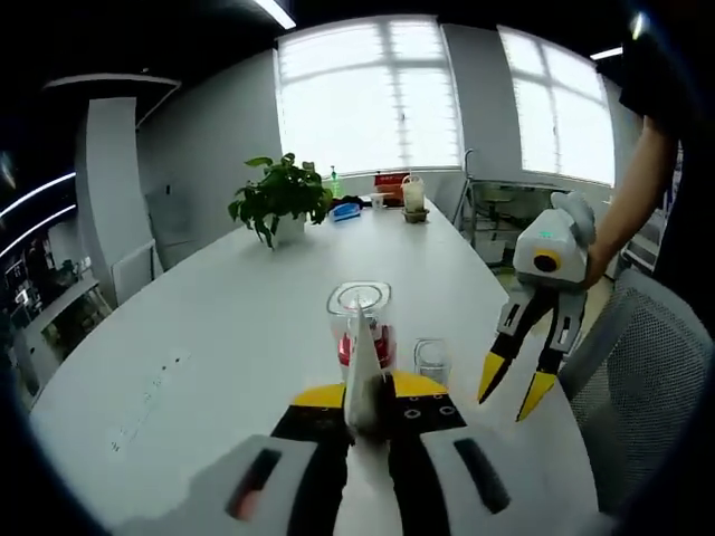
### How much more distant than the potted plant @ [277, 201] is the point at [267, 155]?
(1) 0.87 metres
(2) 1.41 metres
2

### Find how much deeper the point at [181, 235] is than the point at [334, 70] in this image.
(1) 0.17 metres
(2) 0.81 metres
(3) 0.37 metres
2

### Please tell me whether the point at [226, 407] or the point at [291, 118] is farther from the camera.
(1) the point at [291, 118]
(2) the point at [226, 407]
1

